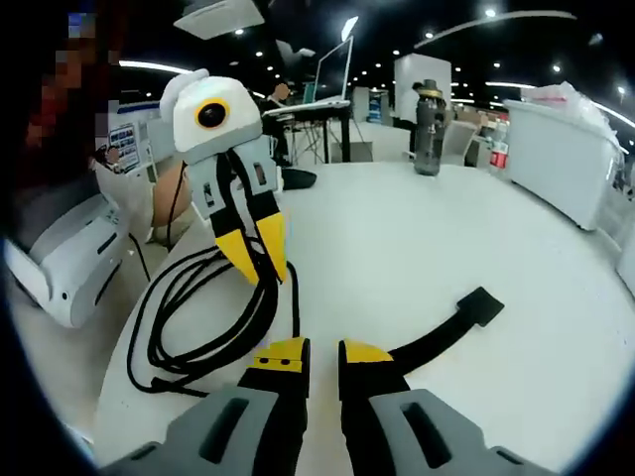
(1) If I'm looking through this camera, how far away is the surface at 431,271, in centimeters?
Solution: 18.9 centimeters.
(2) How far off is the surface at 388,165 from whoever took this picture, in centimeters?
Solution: 55.1 centimeters.
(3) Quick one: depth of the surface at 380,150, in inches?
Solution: 74.1 inches.
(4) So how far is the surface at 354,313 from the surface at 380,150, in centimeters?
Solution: 201.2 centimeters.
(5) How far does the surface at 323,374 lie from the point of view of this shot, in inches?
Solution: 4.5 inches.
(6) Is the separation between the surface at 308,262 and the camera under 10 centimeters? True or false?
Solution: False.
